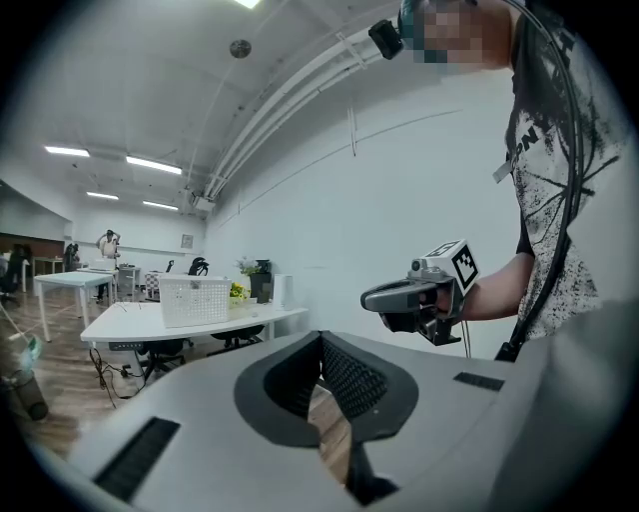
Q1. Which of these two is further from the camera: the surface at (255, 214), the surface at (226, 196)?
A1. the surface at (226, 196)

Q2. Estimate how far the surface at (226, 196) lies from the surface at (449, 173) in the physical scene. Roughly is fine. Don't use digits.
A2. four thousand six hundred fifteen millimetres

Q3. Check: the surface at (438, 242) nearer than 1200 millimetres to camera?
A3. yes

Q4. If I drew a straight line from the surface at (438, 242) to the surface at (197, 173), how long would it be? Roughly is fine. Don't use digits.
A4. five thousand nine millimetres

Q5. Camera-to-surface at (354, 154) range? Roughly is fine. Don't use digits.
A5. one thousand one hundred thirty-three millimetres

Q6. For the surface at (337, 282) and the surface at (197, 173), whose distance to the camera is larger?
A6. the surface at (197, 173)

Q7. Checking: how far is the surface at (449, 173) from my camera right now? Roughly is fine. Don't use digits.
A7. six hundred eighty-four millimetres

